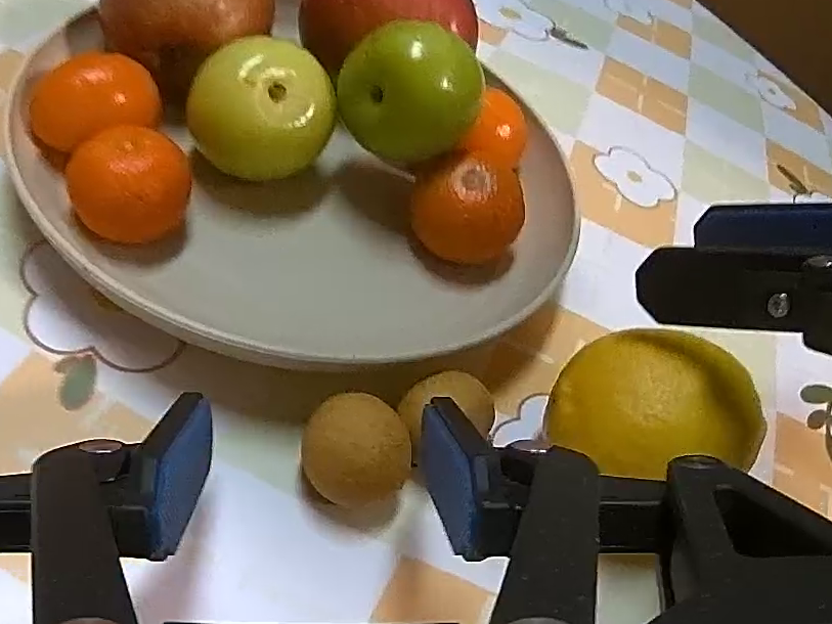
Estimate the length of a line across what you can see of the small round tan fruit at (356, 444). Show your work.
Physical size ~ 2.7 cm
Endpoints: (356, 392), (356, 505)
Apparent size = 505 - 392 = 113 px
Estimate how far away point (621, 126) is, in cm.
35.6
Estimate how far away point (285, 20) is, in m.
0.320
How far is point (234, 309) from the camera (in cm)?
21.7
